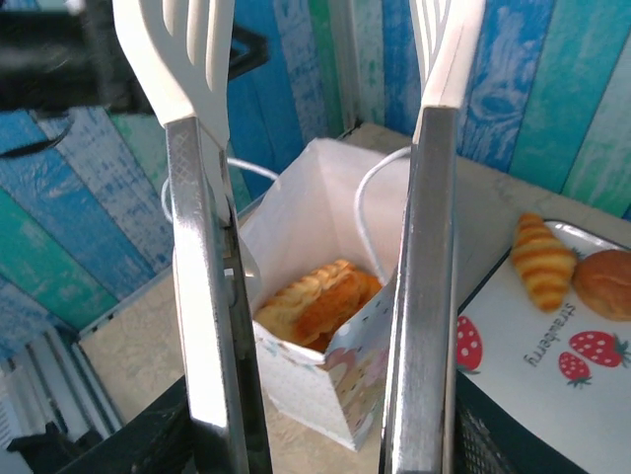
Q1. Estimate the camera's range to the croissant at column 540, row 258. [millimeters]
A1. Seen from the camera, the croissant at column 540, row 258 lies at a depth of 506 millimeters.

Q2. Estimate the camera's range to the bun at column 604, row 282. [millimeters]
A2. Seen from the camera, the bun at column 604, row 282 lies at a depth of 478 millimeters.

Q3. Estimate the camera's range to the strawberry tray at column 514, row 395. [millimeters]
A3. Seen from the camera, the strawberry tray at column 514, row 395 lies at a depth of 451 millimeters.

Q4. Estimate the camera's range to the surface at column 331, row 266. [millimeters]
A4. Seen from the camera, the surface at column 331, row 266 lies at a depth of 444 millimeters.

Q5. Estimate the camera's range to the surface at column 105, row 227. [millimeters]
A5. Seen from the camera, the surface at column 105, row 227 lies at a depth of 620 millimeters.

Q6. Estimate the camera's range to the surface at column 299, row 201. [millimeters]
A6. Seen from the camera, the surface at column 299, row 201 lies at a depth of 407 millimeters.

